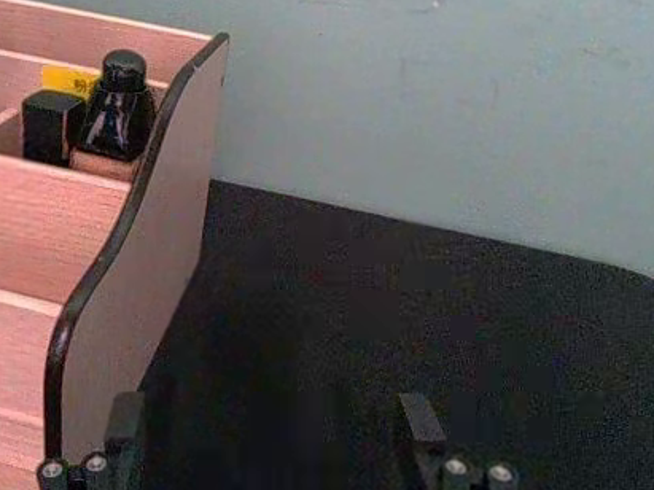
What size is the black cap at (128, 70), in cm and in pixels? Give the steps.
Real span ≈ 1.6 cm
Edges: (102, 70), (145, 70)
Span in the image = 145 − 102 = 43 px
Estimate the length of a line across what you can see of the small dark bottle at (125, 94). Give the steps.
Real span ≈ 4.1 cm
Edges: (109, 157), (136, 54)
Span in the image = √((136 − 109)² + (157 − 54)²) = 106 px
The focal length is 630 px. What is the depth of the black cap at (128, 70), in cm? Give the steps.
Distance from the camera = focal length × real span ÷ span in the image = 630 × 1.6 ÷ 43 = 23.4 cm
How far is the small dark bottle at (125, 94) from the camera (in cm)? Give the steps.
Distance from the camera = focal length × real span ÷ span in the image = 630 × 4.1 ÷ 106 = 24.4 cm
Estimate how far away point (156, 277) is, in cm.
27.4
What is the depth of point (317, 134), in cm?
45.7
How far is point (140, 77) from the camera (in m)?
0.24
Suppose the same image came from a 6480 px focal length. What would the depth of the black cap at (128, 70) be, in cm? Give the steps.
Distance from the camera = focal length × real span ÷ span in the image = 6480 × 1.6 ÷ 43 = 241.1 cm
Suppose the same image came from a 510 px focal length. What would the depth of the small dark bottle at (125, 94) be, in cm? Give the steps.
Distance from the camera = focal length × real span ÷ span in the image = 510 × 4.1 ÷ 106 = 19.7 cm
